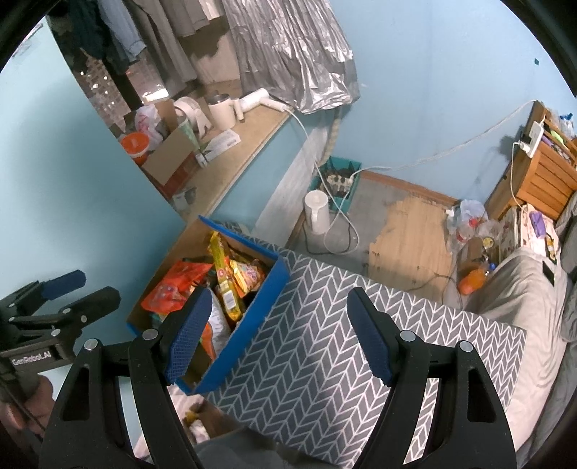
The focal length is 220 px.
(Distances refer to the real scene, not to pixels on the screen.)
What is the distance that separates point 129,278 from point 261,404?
403 millimetres

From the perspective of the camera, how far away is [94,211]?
31.4 cm

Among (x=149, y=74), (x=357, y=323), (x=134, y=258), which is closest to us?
(x=357, y=323)

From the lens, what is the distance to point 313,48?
61.7 centimetres

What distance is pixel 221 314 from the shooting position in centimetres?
35.6

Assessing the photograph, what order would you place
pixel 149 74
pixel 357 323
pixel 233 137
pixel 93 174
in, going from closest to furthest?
pixel 357 323 → pixel 93 174 → pixel 233 137 → pixel 149 74

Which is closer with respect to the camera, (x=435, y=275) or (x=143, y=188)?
(x=143, y=188)

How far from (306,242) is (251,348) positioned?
3.002 feet

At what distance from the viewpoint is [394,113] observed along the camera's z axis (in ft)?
3.042

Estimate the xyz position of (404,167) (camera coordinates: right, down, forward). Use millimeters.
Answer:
(782, -416, 1192)

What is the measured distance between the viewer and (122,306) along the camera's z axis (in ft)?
1.381

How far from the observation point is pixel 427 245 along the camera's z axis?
1.101 meters

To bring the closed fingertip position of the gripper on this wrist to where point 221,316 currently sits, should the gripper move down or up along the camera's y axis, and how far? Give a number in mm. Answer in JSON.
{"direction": "down", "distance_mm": 105}

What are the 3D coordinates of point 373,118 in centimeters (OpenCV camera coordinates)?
(52.0, -63.9, 102.3)

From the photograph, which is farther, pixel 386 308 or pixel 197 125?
pixel 197 125

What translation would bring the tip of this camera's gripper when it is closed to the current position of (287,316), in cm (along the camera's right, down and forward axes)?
(1.5, 12.9, 29.6)

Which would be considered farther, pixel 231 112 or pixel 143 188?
pixel 231 112

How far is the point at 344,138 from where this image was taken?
124.5cm

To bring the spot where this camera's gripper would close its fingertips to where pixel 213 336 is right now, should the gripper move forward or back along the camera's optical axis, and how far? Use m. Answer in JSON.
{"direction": "forward", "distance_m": 0.207}

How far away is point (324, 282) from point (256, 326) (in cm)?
16.5

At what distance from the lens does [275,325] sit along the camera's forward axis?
42.1 centimetres

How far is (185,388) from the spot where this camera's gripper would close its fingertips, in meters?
0.317

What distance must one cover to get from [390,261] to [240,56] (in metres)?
1.245

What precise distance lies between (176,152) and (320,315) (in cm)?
55.7

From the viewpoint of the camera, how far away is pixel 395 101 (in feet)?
2.836

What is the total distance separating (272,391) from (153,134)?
0.726m

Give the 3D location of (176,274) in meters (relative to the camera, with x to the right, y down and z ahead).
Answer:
(-0.204, 0.079, 0.401)
